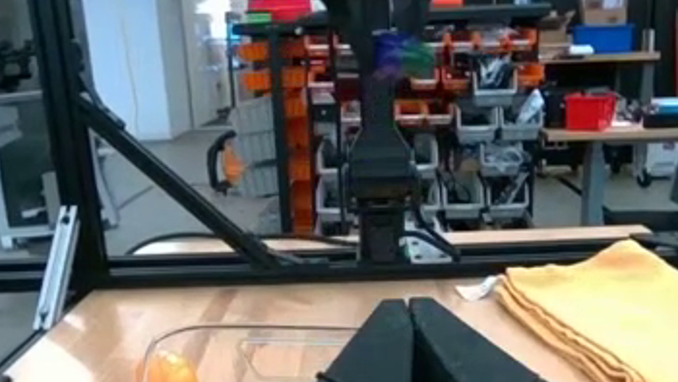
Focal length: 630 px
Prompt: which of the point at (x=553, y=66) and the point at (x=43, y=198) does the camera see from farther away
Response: The point at (x=553, y=66)

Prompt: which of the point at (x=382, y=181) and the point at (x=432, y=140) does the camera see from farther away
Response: The point at (x=432, y=140)

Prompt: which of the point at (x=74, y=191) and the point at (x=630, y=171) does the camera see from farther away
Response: The point at (x=630, y=171)

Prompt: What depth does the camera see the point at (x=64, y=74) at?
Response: 0.62 m

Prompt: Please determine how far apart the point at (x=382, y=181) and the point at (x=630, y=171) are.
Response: 2.69 m

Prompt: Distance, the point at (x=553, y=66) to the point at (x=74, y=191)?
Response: 2.48 m

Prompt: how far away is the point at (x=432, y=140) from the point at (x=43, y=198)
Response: 1.22 m

